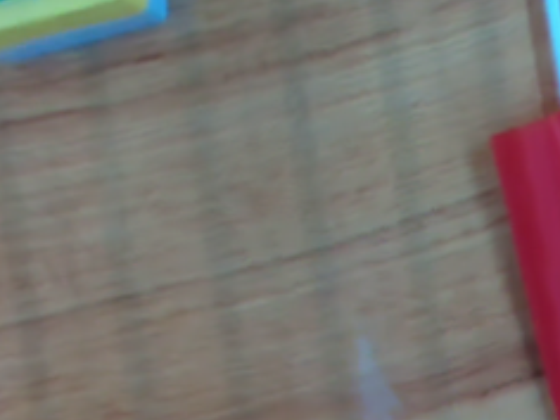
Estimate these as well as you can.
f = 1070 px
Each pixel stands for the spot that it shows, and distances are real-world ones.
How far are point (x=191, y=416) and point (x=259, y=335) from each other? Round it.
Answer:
4 centimeters
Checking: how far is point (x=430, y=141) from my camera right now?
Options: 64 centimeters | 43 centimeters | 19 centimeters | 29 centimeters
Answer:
43 centimeters
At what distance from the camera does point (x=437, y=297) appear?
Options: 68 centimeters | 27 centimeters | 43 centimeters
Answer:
43 centimeters
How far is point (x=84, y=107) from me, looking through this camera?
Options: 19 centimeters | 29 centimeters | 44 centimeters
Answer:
44 centimeters
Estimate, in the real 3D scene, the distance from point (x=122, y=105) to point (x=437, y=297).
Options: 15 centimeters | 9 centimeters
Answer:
15 centimeters
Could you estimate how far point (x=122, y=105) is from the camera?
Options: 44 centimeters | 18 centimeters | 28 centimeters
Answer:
44 centimeters
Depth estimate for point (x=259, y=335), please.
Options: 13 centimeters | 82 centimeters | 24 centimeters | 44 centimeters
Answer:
44 centimeters
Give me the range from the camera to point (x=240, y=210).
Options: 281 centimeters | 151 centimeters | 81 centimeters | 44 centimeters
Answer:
44 centimeters
